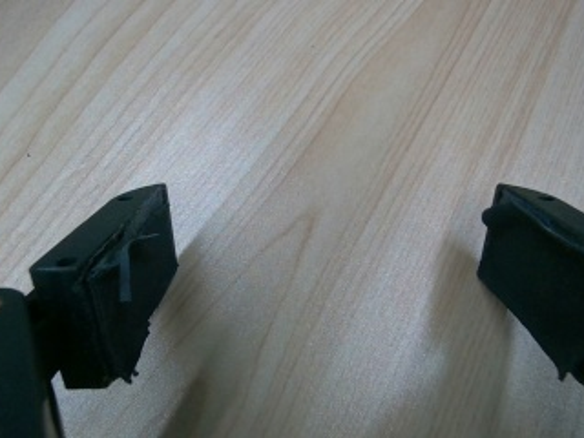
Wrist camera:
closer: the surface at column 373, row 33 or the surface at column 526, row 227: The surface at column 526, row 227.
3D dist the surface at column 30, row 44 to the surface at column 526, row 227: 15.8 centimeters.
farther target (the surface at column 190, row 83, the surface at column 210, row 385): The surface at column 190, row 83.
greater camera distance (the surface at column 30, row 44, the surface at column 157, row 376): The surface at column 30, row 44.
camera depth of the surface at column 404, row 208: 10.7 centimeters.
